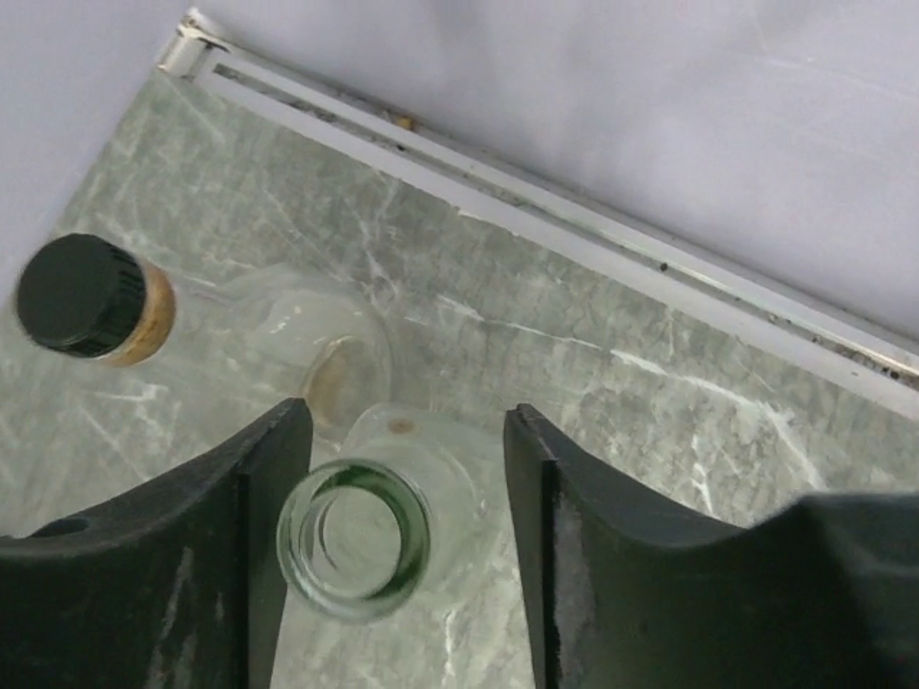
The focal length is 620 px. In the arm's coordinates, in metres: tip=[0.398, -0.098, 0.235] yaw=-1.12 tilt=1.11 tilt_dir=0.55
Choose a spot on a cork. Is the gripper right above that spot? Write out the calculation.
Cork: at (155, 322)
Where the gripper would land: (498, 458)
Offset right in the image ≈ -0.061 m
Offset up in the image ≈ 0.023 m
Image right, in the arm's axes = (cos(yaw), sin(yaw)) = (cos(-1.12), sin(-1.12)) = (0.436, -0.900)
Image up, in the arm's axes = (-sin(yaw), cos(yaw)) = (0.900, 0.436)
Move = offset right · image right + offset up · image up = -0.061 · (0.436, -0.900) + 0.023 · (0.900, 0.436) = (-0.006, 0.065) m
Target = tip + move = (0.398, -0.098) + (-0.006, 0.065) = (0.392, -0.033) m
Length of the move = √((-0.006)² + 0.065²) = 0.065 m
Lined up (within 0.02 m)? 0.065 ≥ 0.02, so no
